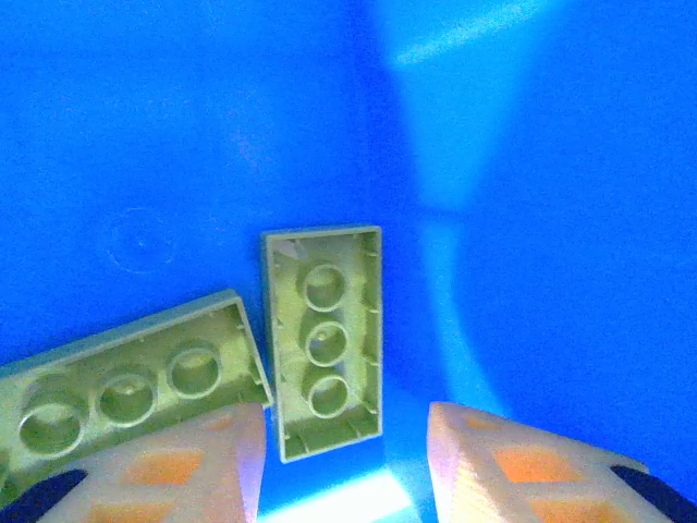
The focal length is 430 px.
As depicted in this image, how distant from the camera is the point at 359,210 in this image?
0.123 m

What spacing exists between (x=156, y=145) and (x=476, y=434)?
9.2 centimetres

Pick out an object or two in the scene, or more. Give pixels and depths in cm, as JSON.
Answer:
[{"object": "green brick", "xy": [323, 341], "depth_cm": 12.1}, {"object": "blue tray", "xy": [523, 163], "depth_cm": 7.4}]

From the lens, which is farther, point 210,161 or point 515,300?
point 210,161

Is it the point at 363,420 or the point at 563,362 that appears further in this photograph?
the point at 363,420

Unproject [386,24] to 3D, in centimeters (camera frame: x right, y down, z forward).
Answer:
(1.1, -5.8, 10.3)

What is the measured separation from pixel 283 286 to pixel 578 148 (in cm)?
7.5

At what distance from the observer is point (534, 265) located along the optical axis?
0.248ft

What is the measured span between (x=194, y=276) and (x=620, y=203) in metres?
0.092

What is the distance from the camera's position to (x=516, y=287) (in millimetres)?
80

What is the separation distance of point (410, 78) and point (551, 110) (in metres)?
0.040

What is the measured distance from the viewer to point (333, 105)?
4.52 inches

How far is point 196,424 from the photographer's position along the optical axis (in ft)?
0.256

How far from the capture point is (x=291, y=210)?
0.115 meters

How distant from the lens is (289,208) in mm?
115

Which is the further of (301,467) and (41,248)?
(301,467)

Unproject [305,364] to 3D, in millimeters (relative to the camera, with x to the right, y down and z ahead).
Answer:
(-10, 29, 120)

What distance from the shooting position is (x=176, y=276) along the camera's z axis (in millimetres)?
107
